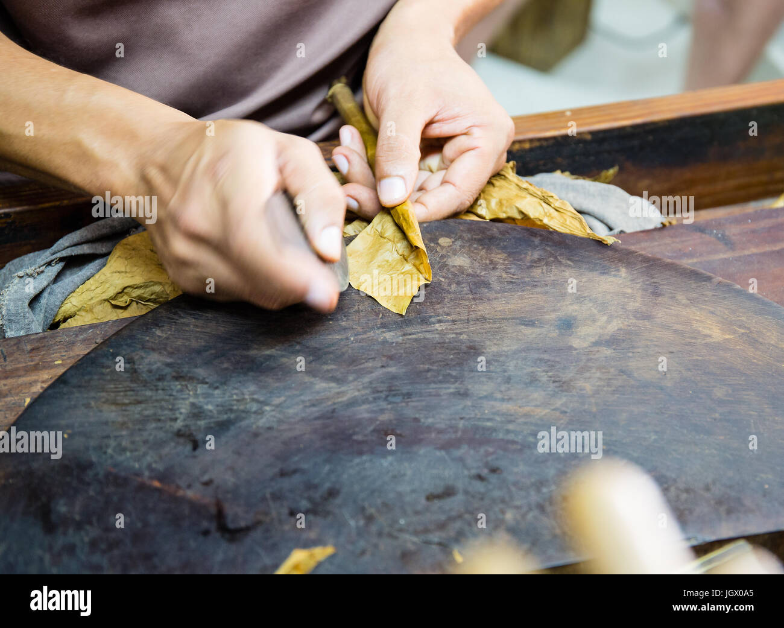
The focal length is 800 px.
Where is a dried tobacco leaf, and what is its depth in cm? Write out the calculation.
Position in the image: (386, 234)
Edges: (344, 82), (404, 313)
Span in pixels = sqrt((404 - 344)**2 + (313 - 82)**2) = 239 px
True span ~ 16.7 cm
Distance from the camera = focal length * true span / span in pixels = 800 * 16.7 / 239 = 55.9 cm
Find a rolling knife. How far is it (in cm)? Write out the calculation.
Position in the image: (298, 236)
Edges: (267, 201), (348, 280)
Span in pixels = sqrt((348 - 267)**2 + (280 - 201)**2) = 113 px
True span ~ 6.6 cm
Distance from the camera = focal length * true span / span in pixels = 800 * 6.6 / 113 = 46.7 cm
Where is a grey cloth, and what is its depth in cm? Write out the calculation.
Position in the image: (600, 204)
Edges: (523, 177), (658, 225)
Span in pixels = sqrt((658 - 523)**2 + (225 - 177)**2) = 143 px
True span ~ 11.9 cm
Distance from the camera = focal length * true span / span in pixels = 800 * 11.9 / 143 = 66.6 cm
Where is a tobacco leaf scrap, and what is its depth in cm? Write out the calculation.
Position in the image: (528, 207)
Edges: (481, 191), (616, 238)
Span in pixels = sqrt((616 - 481)**2 + (238 - 191)**2) = 143 px
True span ~ 11.2 cm
Distance from the camera = focal length * true span / span in pixels = 800 * 11.2 / 143 = 62.7 cm
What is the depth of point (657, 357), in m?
0.497
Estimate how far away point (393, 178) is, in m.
0.570
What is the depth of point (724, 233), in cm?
64.1
